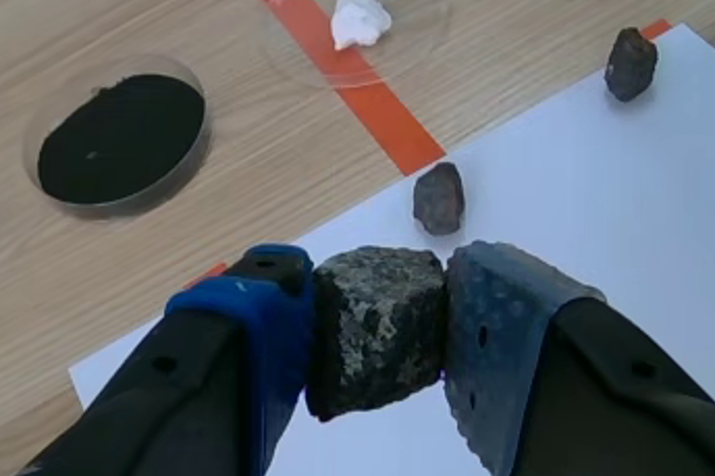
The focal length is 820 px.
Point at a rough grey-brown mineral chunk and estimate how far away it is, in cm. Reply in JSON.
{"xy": [379, 335], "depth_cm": 13.9}
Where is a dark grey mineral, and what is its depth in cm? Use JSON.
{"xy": [628, 71], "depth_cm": 32.7}
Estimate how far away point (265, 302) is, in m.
0.121
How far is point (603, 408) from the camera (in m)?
0.101
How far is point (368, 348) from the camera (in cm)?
14.0
